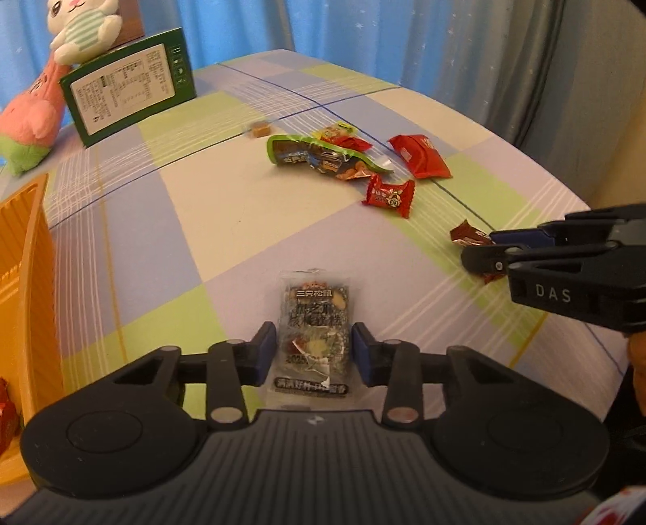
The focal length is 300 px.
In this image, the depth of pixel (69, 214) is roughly 0.252m.
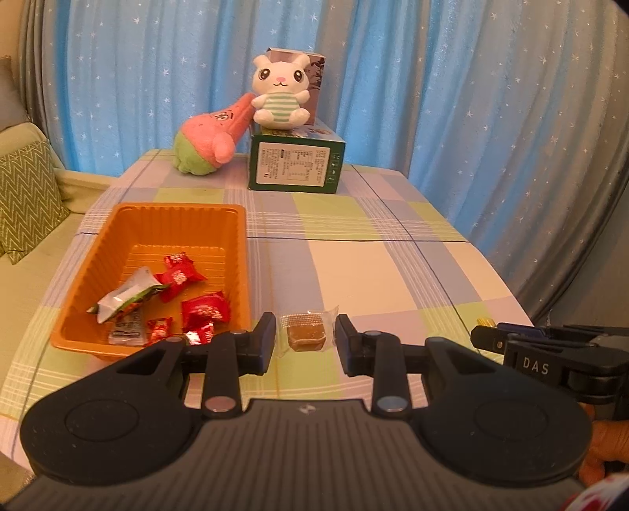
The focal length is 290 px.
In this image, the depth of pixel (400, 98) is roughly 0.808m.
